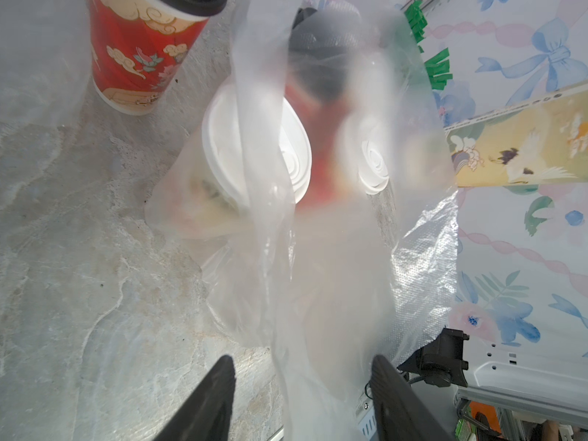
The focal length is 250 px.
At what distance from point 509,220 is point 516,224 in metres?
0.016

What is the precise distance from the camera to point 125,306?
252mm

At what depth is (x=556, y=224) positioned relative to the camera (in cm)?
51.7

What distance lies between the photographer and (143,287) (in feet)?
0.867

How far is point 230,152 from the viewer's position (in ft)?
0.519

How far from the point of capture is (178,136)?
32.0 cm

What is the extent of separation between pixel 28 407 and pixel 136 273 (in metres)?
0.114

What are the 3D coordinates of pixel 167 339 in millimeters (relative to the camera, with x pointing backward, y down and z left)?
(-267, 118, 134)

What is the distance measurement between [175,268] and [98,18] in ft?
0.702

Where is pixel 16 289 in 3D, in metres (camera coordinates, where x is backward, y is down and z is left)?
(-0.211, 0.052, 0.224)

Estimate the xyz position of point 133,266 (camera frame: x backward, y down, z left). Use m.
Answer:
(-0.262, 0.044, 0.164)

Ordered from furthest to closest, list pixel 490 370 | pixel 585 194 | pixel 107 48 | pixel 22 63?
pixel 585 194 → pixel 490 370 → pixel 22 63 → pixel 107 48

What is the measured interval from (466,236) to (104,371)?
77.5 cm

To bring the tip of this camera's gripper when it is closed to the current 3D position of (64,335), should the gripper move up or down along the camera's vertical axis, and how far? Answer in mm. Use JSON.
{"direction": "down", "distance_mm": 41}

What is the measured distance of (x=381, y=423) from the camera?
8.0 cm

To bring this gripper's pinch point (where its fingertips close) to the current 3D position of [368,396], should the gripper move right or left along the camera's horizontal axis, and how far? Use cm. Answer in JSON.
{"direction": "right", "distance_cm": 12.6}

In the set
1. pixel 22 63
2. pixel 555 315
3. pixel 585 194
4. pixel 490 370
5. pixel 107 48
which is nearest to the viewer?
pixel 107 48

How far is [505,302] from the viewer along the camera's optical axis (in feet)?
1.982

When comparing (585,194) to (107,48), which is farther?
(585,194)

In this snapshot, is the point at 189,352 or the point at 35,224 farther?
the point at 189,352

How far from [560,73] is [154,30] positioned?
0.744m

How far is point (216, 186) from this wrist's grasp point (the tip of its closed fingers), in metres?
0.116

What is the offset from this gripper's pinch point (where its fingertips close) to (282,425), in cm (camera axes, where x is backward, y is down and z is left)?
(-23.4, 20.6, 2.1)

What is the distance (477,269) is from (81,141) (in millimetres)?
830

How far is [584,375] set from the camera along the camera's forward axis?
31.3 cm

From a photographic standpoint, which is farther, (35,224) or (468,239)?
(468,239)

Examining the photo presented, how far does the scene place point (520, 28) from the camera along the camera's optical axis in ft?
1.738
